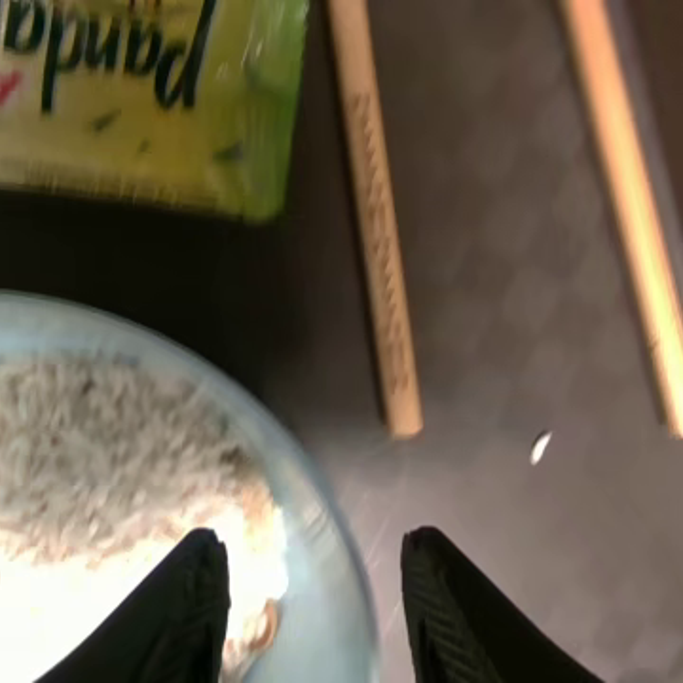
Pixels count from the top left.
The remaining forward travel before the fingers are even with the brown tray seen at (513, 285) is six centimetres.
The off-center distance of the brown tray seen at (513, 285) from the gripper centerline is five centimetres to the right.
In my own camera frame, to point at the brown tray seen at (513, 285) I have to go up.
